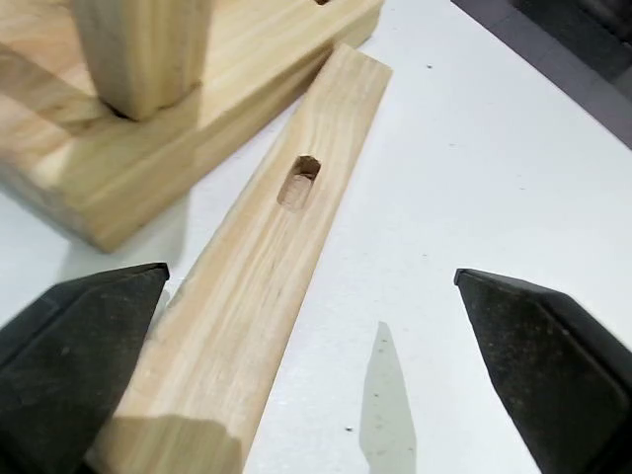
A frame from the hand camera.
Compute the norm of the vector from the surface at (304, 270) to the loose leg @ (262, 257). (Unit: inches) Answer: 0.6 inches.
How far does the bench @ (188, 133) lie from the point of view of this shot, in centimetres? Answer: 10.9 centimetres.
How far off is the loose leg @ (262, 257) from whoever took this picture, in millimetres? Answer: 100 millimetres.
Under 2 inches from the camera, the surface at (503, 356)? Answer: No.
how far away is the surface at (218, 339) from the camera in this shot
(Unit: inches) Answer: 3.4 inches.
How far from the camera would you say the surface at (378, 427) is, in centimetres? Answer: 10.4 centimetres.
